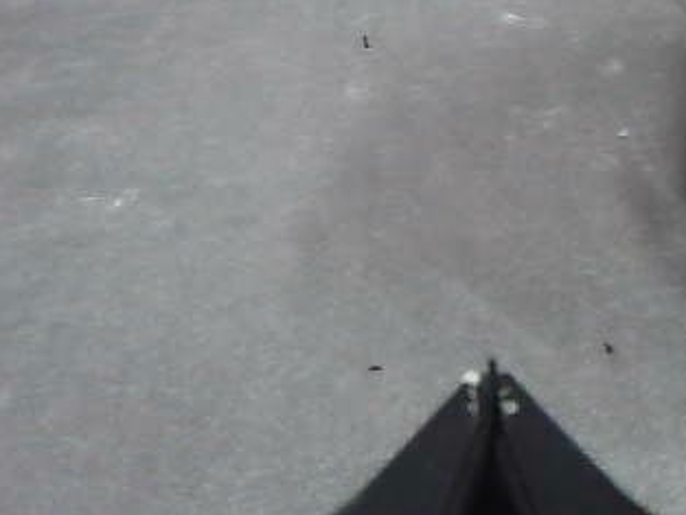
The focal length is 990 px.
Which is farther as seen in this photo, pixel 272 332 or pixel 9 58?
pixel 9 58

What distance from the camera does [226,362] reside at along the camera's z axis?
12.75 inches

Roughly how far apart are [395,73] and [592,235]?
0.166 meters

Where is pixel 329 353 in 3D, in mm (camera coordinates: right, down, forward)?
(-4, 30, 320)

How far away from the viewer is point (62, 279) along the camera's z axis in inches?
14.79

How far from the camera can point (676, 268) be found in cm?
32.6

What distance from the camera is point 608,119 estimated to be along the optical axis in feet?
1.357

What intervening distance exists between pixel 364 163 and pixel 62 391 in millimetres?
150

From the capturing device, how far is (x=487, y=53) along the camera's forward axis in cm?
48.3

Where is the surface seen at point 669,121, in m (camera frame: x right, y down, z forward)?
(0.137, -0.057, 0.405)

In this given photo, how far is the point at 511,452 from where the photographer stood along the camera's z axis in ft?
0.346

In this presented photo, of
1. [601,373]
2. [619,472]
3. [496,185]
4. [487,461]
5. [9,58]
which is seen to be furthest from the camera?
[9,58]

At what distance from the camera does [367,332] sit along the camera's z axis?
32.5cm

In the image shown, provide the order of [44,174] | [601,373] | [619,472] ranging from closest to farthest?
[619,472] → [601,373] → [44,174]

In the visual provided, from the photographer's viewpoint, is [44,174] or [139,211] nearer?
[139,211]

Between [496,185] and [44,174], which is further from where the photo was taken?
[44,174]

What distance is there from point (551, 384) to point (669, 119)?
16.8 cm

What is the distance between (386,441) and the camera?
286 millimetres

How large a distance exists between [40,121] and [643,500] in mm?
342

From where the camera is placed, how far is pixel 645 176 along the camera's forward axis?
0.374 meters

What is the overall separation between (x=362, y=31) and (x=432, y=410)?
0.284 metres

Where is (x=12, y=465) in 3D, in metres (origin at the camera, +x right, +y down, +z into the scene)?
(-0.092, 0.059, 0.304)

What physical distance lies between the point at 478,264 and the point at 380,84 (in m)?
0.155
